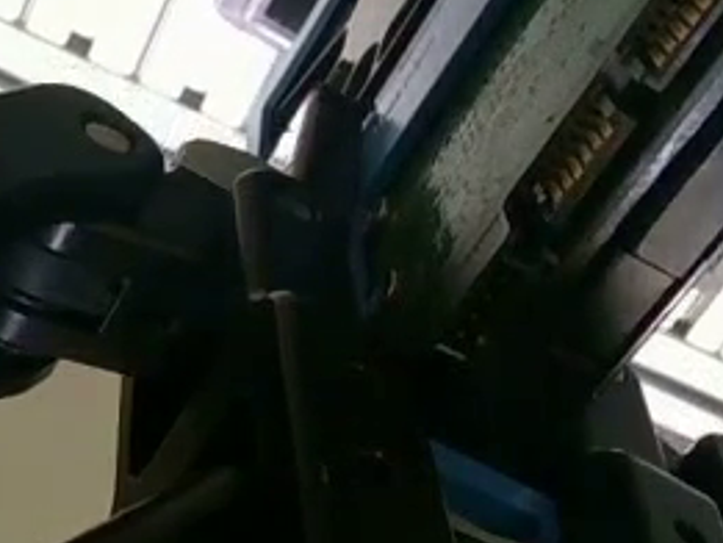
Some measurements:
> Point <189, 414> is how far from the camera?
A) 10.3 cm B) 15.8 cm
A
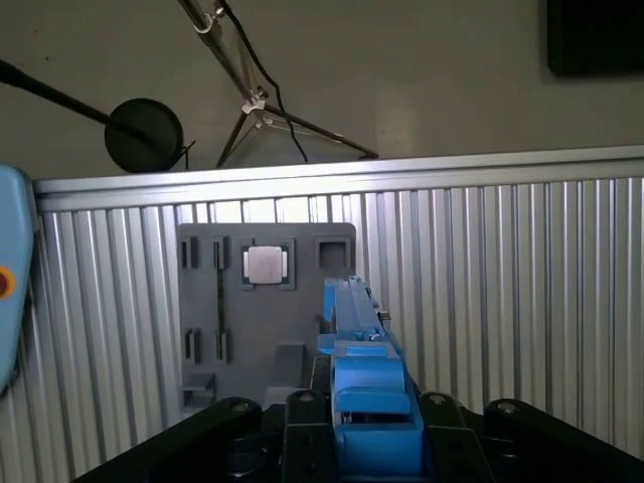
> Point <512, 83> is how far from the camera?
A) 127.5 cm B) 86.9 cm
A
